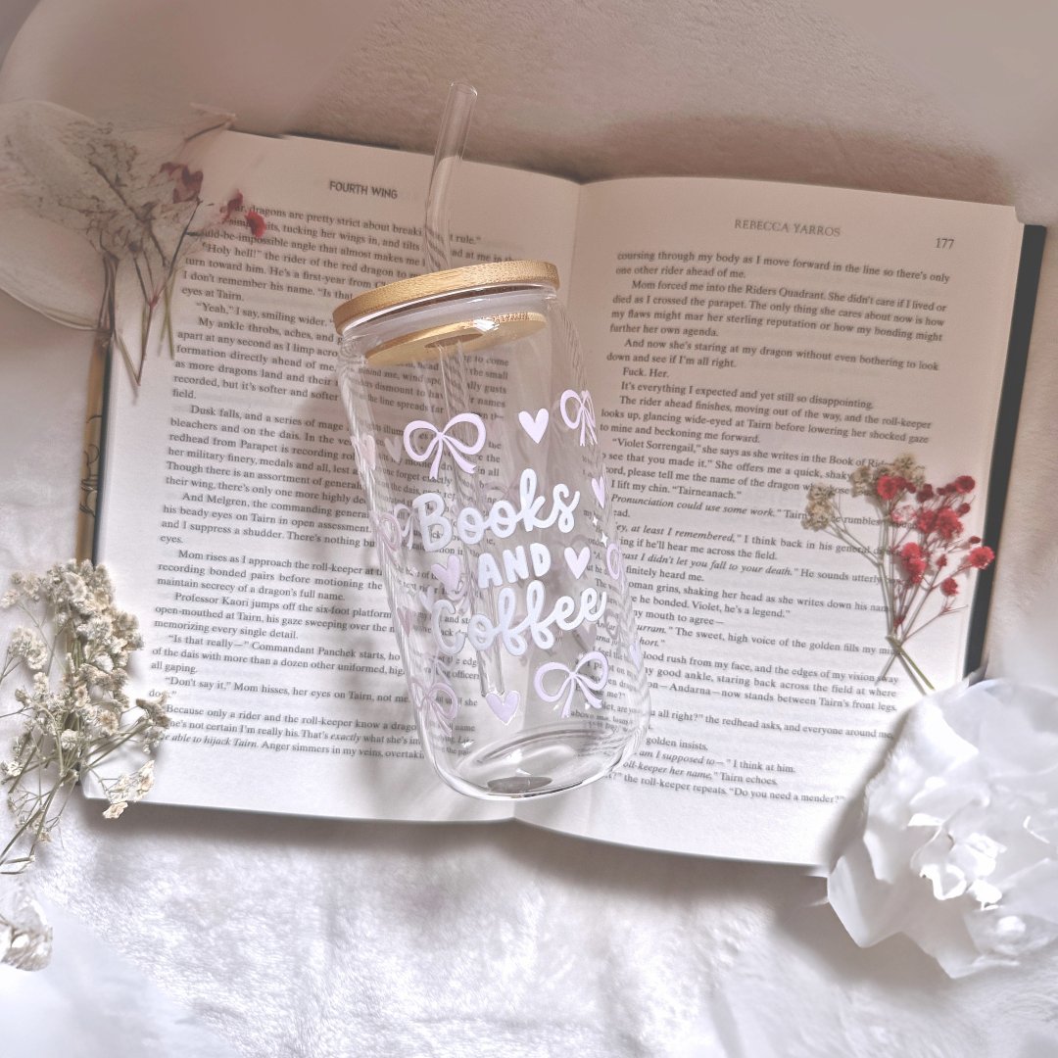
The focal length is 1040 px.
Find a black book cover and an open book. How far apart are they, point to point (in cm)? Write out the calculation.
Black book cover: pixel (1005, 431), depth ≈ 35.3 cm
Open book: pixel (682, 438), depth ≈ 35.3 cm
Offset across the image ≈ 11.0 cm
Depth offset = 35.3 − 35.3 = 0.0 cm
Total distance = √(offset across the image² + depth offset²) = √(11.0² + 0.0²) = 11.0 cm
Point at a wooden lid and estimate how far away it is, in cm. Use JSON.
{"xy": [446, 287], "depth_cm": 29.3}
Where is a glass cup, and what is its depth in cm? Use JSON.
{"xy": [495, 528], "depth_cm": 31.8}
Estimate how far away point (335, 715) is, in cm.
35.8
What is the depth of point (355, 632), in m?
0.36
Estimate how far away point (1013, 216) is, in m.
0.35
